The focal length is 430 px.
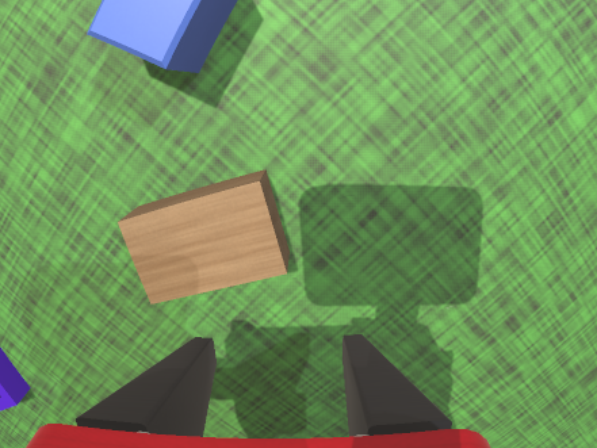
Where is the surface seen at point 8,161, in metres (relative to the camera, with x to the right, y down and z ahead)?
(-0.110, -0.026, 0.137)

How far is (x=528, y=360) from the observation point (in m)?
0.158

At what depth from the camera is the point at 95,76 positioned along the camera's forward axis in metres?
0.128

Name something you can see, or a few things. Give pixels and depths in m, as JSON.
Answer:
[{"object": "block", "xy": [207, 238], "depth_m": 0.125}]

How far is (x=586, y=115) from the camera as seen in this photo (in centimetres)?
12.6

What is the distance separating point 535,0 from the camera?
116mm

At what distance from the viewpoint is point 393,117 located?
130mm

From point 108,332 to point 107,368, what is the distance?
0.065ft

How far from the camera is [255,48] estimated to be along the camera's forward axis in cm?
12.5

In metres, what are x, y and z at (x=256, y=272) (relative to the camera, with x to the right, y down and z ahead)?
(-0.013, 0.015, 0.128)

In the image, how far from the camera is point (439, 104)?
0.129m

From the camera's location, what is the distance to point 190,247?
0.126m
